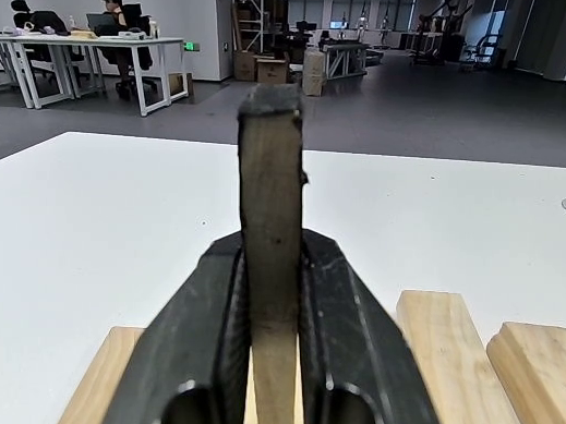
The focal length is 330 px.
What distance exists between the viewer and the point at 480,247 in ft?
0.895

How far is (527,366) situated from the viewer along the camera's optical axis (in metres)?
0.149

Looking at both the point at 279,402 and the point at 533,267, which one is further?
the point at 533,267

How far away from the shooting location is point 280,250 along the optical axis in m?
0.070

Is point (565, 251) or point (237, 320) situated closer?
point (237, 320)

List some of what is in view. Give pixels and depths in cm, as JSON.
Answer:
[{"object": "thin wooden slat", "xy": [271, 195], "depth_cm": 6.7}]

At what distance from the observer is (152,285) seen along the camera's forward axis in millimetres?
221

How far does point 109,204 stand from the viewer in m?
0.310

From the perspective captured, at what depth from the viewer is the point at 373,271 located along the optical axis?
0.788 ft

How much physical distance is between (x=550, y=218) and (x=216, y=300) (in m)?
0.370

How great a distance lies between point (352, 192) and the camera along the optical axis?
1.135 feet

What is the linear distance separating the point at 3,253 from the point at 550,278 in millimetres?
405

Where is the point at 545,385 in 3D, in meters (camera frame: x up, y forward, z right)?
(-0.074, 0.139, 0.112)

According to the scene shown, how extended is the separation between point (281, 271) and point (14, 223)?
303 mm

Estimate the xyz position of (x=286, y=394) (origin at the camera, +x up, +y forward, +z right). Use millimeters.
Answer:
(-48, 86, 1)

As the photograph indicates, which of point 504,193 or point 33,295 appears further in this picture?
point 504,193

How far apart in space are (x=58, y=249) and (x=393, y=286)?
249 mm

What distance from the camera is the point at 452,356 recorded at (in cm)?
15.4
